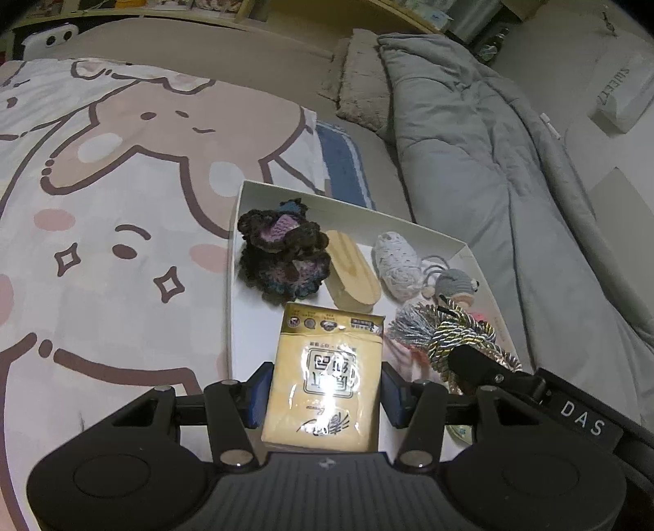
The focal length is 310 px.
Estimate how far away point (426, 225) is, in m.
0.456
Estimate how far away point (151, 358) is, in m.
0.193
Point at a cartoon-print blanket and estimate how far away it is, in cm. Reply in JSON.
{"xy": [126, 164], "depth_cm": 25.6}
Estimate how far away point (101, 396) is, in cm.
15.9
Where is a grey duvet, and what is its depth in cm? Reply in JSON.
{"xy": [489, 177], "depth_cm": 46.9}
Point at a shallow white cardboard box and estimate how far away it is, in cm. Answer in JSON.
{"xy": [255, 321], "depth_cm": 24.4}
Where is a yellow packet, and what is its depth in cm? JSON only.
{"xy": [323, 404], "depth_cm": 12.5}
